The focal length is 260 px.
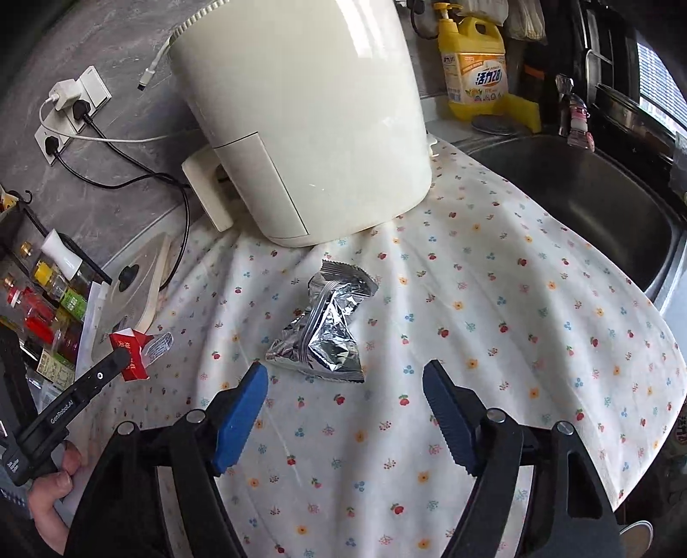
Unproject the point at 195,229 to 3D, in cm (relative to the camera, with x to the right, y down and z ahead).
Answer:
(-23.6, -10.3, 36.4)

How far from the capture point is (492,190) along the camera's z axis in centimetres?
22.8

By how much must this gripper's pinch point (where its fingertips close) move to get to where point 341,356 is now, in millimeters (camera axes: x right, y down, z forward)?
(-3, 6, 49)

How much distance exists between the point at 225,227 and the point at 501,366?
0.334 metres

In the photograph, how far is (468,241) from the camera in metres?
0.214

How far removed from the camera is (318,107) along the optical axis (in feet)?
0.509

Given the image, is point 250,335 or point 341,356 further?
point 250,335

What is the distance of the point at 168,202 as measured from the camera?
37.6 centimetres

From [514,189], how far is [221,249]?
0.365 metres

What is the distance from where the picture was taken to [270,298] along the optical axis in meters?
0.243

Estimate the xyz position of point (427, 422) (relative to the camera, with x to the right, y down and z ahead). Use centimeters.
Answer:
(5.3, 8.1, 14.7)

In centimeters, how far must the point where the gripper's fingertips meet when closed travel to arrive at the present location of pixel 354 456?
6.9

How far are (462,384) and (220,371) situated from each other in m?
0.196

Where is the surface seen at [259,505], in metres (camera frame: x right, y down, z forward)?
(-0.060, 0.151, 0.137)

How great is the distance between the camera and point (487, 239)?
202 mm

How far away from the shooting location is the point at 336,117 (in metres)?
0.164

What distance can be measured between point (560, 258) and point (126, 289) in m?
0.560

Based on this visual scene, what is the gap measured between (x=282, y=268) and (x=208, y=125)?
160 mm

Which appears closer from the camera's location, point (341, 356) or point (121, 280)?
point (341, 356)

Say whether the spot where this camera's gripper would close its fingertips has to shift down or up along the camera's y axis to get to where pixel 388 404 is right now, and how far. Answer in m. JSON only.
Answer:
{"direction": "down", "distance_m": 0.034}

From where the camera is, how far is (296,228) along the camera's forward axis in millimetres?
239

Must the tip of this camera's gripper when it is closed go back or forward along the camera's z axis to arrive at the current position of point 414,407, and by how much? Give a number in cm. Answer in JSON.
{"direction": "forward", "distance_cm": 2.5}

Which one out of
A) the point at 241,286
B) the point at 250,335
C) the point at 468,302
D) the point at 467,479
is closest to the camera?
the point at 467,479

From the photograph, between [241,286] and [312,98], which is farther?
[241,286]

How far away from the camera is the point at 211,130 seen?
6.53 inches

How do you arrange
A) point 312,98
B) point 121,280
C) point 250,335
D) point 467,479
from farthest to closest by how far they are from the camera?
1. point 121,280
2. point 250,335
3. point 312,98
4. point 467,479

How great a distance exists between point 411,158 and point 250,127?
5.62 inches
